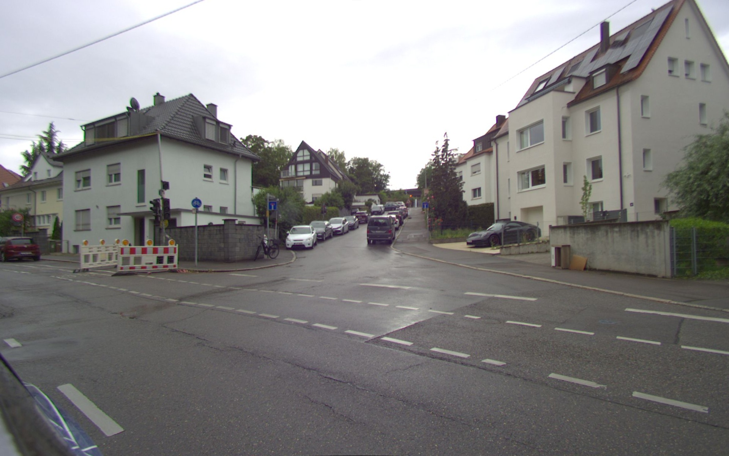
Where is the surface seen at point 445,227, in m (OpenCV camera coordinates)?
(7.10, 0.02, 31.08)

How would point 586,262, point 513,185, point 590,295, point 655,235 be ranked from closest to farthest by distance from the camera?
point 590,295 → point 655,235 → point 586,262 → point 513,185

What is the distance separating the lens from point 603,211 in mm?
20814

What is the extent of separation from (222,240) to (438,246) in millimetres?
13615

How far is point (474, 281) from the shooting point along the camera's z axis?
10.4m

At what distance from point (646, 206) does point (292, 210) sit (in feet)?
71.8

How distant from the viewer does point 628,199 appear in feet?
70.9

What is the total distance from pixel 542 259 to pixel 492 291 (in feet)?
27.4

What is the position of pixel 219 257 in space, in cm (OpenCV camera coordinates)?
(-648, 137, 1764)

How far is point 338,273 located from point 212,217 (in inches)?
536

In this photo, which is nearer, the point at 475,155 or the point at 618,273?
the point at 618,273

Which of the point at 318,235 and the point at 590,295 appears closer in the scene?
the point at 590,295

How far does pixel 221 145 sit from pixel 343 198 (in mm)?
25954

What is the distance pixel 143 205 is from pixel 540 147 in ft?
88.6

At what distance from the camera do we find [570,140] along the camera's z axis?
25288 mm

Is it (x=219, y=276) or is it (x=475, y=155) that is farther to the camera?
(x=475, y=155)

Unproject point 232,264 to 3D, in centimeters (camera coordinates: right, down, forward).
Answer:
(-567, 166, 1700)

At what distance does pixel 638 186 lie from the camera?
2128 cm

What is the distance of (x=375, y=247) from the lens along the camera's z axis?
27.0 metres

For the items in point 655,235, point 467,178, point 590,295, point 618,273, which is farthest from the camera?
point 467,178

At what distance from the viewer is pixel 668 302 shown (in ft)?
22.8

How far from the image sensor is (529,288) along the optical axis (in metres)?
8.85

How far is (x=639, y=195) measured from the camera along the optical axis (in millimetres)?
21246
